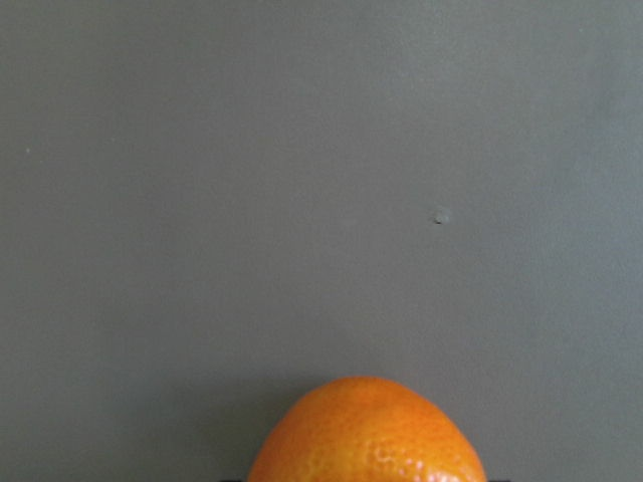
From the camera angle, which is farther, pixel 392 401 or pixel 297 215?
pixel 297 215

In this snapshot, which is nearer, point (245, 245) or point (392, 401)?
point (392, 401)

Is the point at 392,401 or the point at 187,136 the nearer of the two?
the point at 392,401

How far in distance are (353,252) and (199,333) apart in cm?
6.4

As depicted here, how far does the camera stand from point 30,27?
0.587 ft

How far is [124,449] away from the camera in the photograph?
0.555 feet

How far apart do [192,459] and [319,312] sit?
70mm

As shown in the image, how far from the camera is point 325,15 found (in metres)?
0.179

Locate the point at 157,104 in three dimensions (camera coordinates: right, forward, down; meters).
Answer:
(-0.063, 0.177, -0.051)

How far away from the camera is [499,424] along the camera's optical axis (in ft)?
0.555

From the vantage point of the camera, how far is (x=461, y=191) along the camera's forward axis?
0.174m

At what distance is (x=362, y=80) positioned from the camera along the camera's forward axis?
177mm

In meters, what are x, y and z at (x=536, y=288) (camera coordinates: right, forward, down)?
(0.079, 0.172, 0.018)

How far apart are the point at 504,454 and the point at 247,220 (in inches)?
5.01

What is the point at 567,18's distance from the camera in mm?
178

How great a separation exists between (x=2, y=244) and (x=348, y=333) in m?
0.134

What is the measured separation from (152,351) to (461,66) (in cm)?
15.8

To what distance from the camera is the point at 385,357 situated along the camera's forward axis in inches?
6.72

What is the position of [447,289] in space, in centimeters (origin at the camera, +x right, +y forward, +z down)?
(4.6, 17.2, 1.9)

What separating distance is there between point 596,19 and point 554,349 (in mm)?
128

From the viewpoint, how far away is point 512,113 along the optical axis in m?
0.176
